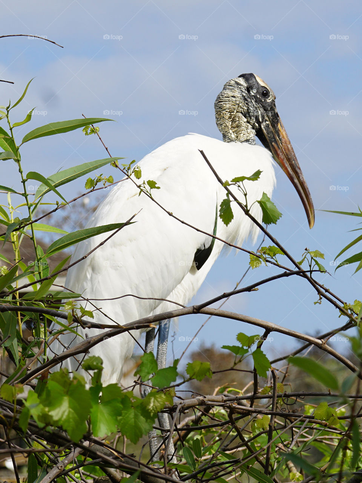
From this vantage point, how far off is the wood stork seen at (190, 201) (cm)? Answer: About 133.5 centimetres.
